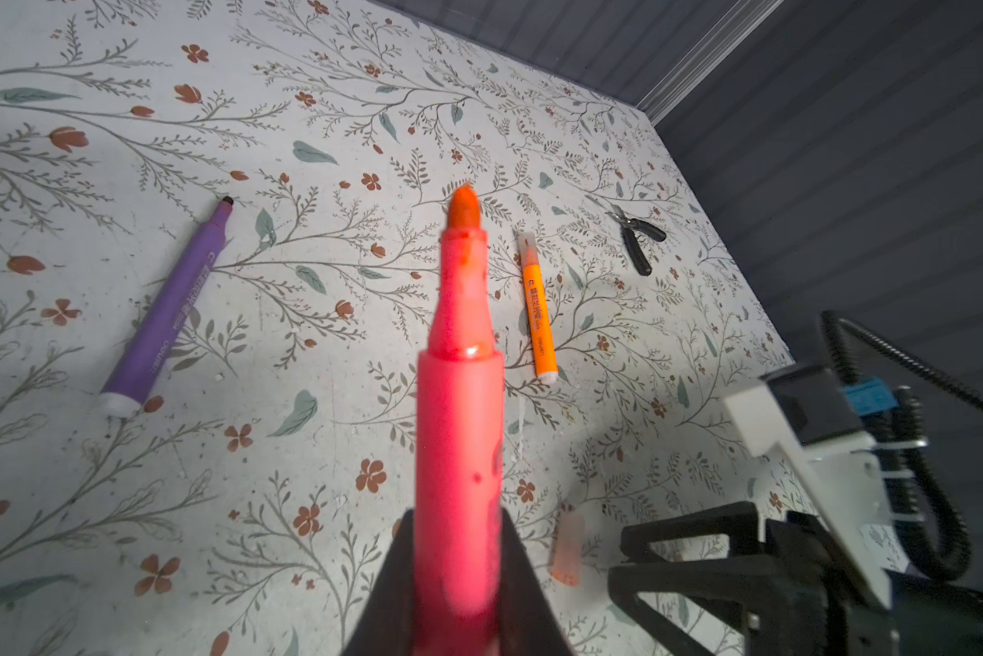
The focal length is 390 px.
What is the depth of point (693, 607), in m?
0.282
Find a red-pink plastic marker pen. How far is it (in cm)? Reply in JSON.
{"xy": [459, 435], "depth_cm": 6.5}
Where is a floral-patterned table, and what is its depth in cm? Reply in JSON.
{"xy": [45, 155], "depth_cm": 20.1}
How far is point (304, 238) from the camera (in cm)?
25.5
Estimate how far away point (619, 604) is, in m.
0.208
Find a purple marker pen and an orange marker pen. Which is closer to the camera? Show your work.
Purple marker pen: pixel (167, 312), depth ~ 18.5 cm
Orange marker pen: pixel (538, 318), depth ~ 31.7 cm
Depths: 18.5 < 31.7
Closer: purple marker pen
